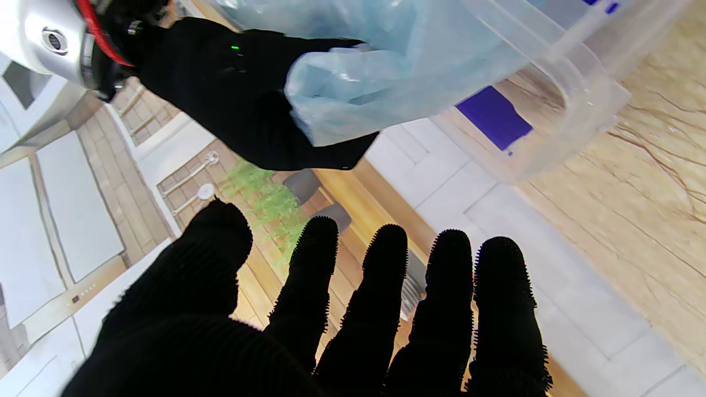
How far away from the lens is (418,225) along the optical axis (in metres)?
0.445

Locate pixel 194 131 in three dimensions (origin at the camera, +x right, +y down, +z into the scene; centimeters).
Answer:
(-28.9, -14.8, 57.8)

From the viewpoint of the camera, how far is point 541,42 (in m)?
0.100

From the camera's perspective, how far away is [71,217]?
574mm

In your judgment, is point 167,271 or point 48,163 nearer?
point 167,271

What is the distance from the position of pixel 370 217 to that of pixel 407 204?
0.059 metres

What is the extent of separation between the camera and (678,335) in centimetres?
30.8

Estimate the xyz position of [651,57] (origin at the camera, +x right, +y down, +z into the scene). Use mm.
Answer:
(145, -72, 139)

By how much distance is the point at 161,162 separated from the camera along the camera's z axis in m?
0.570

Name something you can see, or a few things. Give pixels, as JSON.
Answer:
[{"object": "crumpled film", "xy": [386, 66]}]

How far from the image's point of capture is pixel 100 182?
1.928ft

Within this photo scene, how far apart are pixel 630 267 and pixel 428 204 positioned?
9.01 inches

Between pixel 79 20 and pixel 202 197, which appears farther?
pixel 202 197

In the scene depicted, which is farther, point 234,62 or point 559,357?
point 559,357

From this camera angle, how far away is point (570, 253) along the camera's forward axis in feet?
1.280

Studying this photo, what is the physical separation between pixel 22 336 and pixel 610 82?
0.813 m

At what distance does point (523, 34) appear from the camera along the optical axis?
10.3cm

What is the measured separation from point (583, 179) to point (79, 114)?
91.1cm
